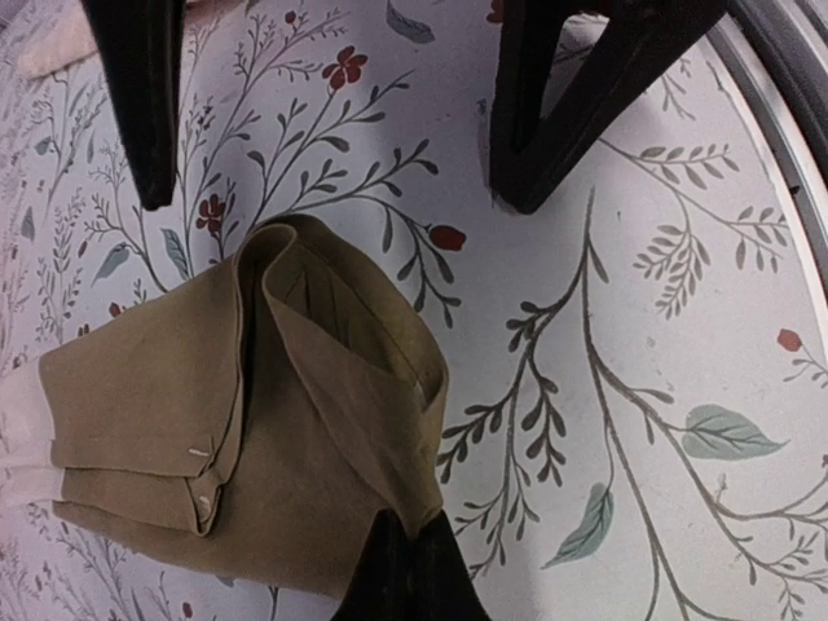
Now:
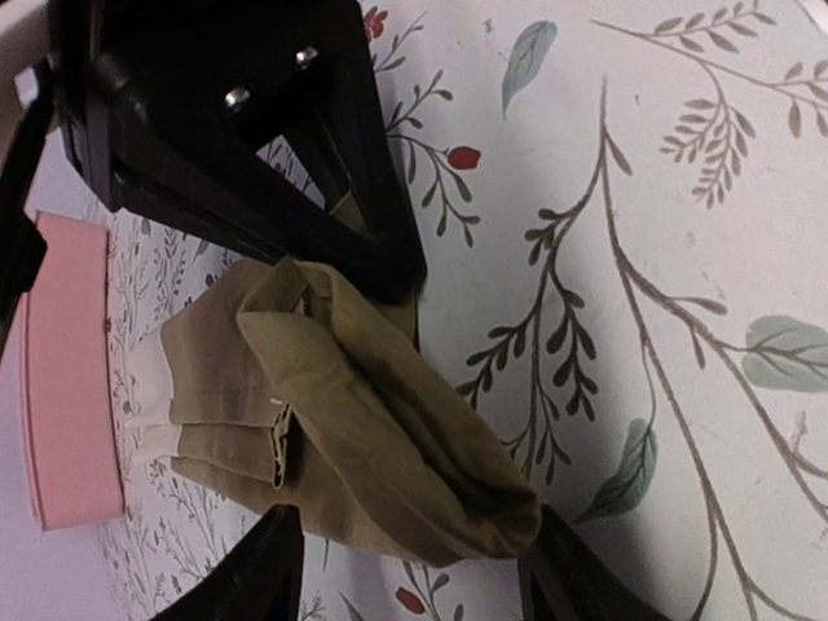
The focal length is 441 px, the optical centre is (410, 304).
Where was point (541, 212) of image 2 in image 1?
[523, 305]
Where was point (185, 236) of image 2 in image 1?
[82, 252]
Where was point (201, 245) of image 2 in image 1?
[103, 267]
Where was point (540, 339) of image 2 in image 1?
[515, 418]
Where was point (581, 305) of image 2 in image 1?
[555, 391]
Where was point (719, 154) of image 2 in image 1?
[680, 275]
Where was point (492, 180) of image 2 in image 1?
[476, 267]
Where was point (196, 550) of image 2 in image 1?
[95, 602]
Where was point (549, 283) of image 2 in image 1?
[527, 370]
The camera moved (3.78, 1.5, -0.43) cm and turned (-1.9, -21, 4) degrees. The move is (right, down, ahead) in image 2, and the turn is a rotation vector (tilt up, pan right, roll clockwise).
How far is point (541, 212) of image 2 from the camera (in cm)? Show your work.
Match in image 1: (523, 305)
Lens distortion: small
With the camera's turn undone = (523, 305) rotated by (1.9, 21, -4) degrees = (722, 273)
Shift in x = 722 - 541 = 181 px
Pixels from centre = 722 - 410 = 312 px
Depth = (focal length × move right - pixels from centre × move ahead) / shift = (441 × 3.78 - 312 × (-0.43)) / 181 = (1666.98 - (-134.16)) / 181 = 1801.14 / 181 = 10.0 cm
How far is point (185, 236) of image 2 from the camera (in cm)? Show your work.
Match in image 1: (82, 252)
Lens distortion: too large to triangulate
Depth ≈ 23.1 cm
